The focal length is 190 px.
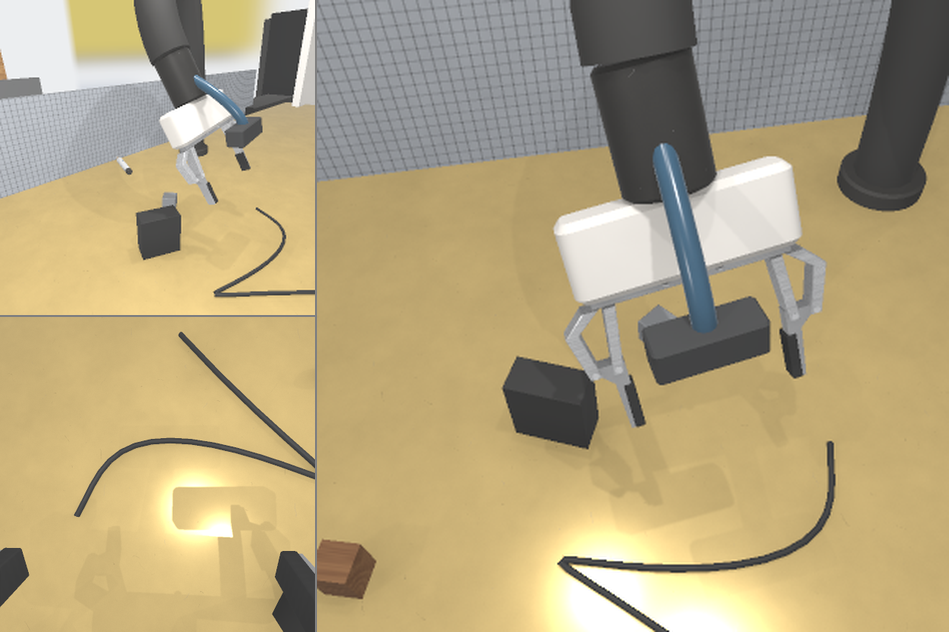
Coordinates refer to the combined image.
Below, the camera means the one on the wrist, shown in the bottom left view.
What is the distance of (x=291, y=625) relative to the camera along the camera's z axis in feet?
0.373

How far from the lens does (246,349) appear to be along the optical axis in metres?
0.180

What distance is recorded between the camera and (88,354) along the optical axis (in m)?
0.222

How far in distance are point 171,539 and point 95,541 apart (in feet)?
0.231

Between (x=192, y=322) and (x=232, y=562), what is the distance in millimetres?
240

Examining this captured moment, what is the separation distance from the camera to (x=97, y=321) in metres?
0.227

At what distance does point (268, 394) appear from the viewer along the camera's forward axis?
0.167 metres

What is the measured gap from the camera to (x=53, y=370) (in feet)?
0.751

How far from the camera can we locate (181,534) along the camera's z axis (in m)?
0.167

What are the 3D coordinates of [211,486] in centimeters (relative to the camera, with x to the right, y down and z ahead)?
(5.0, 1.1, 16.7)

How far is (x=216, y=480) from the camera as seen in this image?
167 mm

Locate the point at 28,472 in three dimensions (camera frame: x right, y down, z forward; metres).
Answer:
(-0.125, -0.002, 0.214)

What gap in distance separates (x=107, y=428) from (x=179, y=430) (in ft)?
0.238

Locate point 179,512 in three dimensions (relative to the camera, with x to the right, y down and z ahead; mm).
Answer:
(22, 34, 170)

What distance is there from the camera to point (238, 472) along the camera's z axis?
163mm
